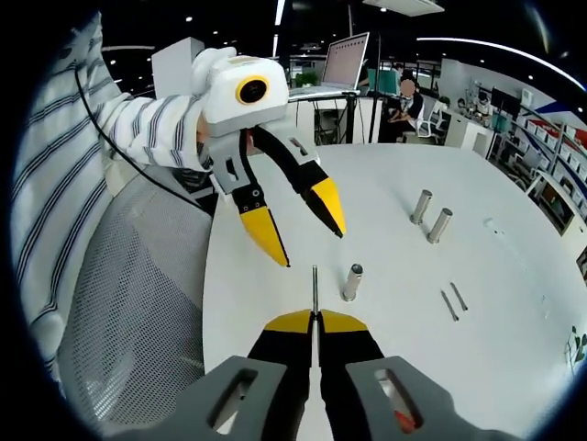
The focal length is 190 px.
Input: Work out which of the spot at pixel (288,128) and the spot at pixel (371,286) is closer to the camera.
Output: the spot at pixel (288,128)
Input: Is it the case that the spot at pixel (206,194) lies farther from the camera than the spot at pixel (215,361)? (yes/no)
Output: yes
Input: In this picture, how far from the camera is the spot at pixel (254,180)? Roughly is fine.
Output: Approximately 148 mm.
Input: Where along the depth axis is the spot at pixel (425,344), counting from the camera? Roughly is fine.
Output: I'd estimate 169 mm.
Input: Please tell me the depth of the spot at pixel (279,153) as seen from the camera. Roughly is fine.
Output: Close to 170 mm.
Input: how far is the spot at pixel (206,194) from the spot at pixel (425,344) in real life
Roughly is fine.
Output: Close to 948 mm.
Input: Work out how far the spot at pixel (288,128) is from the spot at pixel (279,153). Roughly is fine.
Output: Looks like 28 mm.
